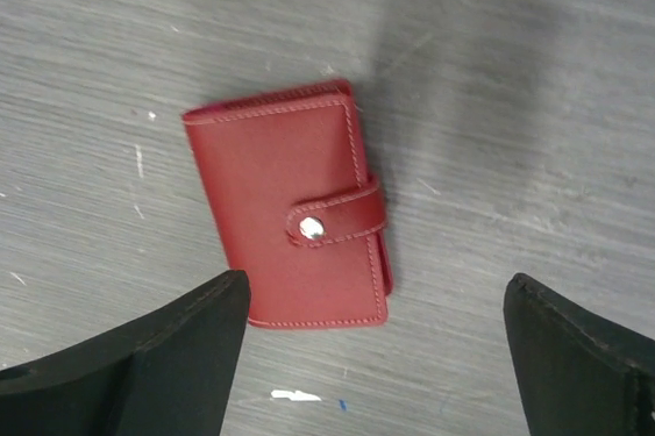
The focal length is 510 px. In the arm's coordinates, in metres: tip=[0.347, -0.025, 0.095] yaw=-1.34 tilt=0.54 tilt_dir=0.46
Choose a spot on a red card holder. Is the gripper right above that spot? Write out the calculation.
Red card holder: at (291, 185)
Where the gripper would land: (400, 199)
Offset right in the image ≈ -0.044 m
Offset up in the image ≈ 0.010 m
Image right, in the arm's axes = (cos(yaw), sin(yaw)) = (cos(-1.34), sin(-1.34)) = (0.229, -0.973)
Image up, in the arm's axes = (-sin(yaw), cos(yaw)) = (0.973, 0.229)
Move = offset right × image right + offset up × image up = -0.044 × (0.229, -0.973) + 0.010 × (0.973, 0.229) = (0.000, 0.045) m
New position = tip + move = (0.347, -0.025) + (0.000, 0.045) = (0.347, 0.020) m
Length of the move = √(0.000² + 0.045²) = 0.045 m
Lined up (within 0.02 m)? 0.045 ≥ 0.02, so no
